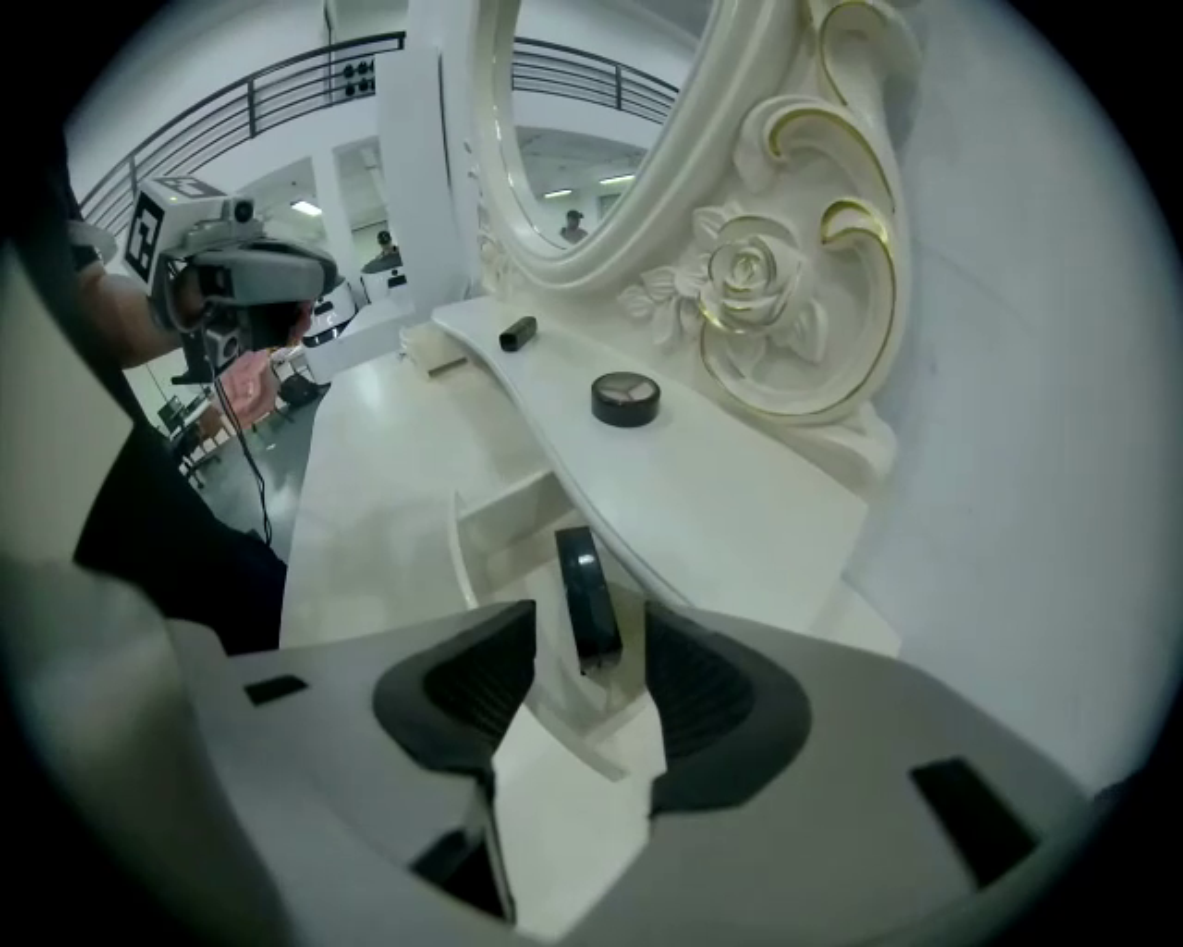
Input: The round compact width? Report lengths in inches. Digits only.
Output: 1.8
